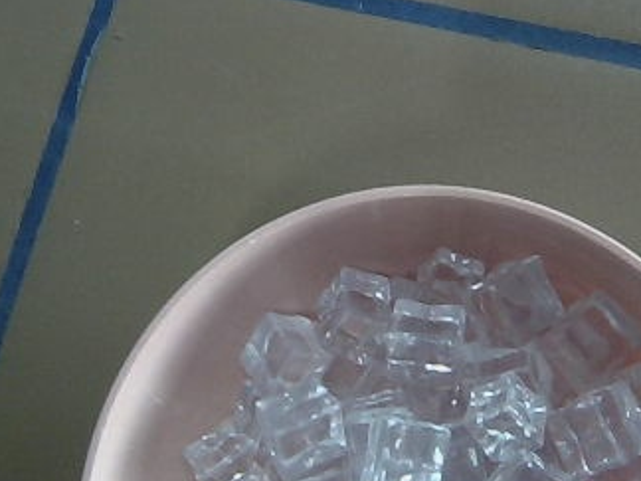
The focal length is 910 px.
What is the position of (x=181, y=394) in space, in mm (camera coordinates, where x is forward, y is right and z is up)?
(312, -46, -51)

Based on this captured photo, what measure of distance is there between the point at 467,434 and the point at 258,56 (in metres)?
0.19

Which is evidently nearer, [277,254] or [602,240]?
[602,240]

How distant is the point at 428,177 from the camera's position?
369 millimetres

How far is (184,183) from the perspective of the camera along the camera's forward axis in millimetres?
391

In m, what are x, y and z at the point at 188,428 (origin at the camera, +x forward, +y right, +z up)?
(0.321, -0.045, -0.064)

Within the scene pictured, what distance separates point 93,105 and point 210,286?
154 mm

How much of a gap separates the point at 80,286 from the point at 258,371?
0.11 meters

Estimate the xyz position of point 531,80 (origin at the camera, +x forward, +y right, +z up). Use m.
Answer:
(0.365, 0.086, 0.065)

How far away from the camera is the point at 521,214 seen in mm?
266

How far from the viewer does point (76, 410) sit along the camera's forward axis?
15.26 inches

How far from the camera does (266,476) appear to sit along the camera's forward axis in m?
0.32

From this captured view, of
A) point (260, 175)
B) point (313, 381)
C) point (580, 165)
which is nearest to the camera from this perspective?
point (313, 381)

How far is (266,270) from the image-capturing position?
0.979 feet

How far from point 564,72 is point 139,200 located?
186mm

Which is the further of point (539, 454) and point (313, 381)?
point (313, 381)

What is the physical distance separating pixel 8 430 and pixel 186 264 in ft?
0.33

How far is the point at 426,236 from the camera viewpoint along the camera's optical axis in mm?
300

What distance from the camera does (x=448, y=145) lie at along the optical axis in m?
0.37

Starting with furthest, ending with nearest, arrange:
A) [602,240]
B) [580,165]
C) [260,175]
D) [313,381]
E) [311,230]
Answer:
1. [260,175]
2. [580,165]
3. [313,381]
4. [311,230]
5. [602,240]

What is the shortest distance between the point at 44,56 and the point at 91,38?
0.91 inches

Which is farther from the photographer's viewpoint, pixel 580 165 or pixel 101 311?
pixel 101 311

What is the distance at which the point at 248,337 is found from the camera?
325 mm
